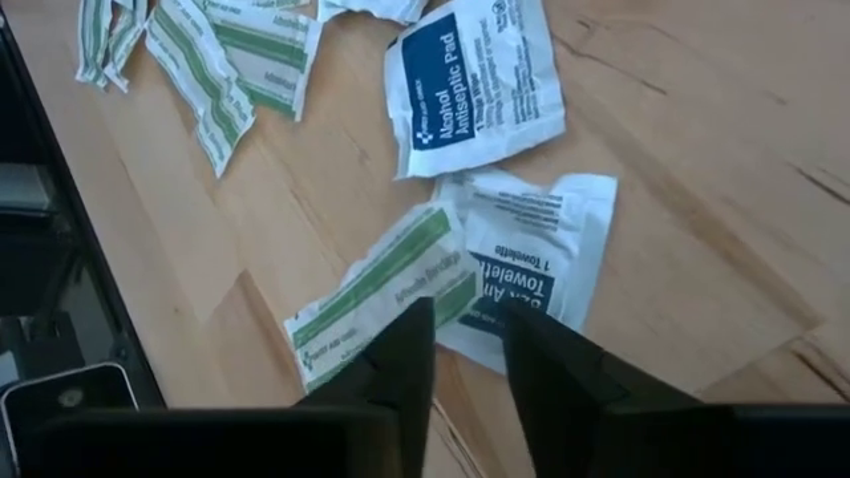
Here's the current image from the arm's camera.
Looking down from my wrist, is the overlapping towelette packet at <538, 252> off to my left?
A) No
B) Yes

A)

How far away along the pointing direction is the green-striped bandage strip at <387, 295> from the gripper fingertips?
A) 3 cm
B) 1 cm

A)

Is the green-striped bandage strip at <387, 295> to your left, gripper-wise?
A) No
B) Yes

B)

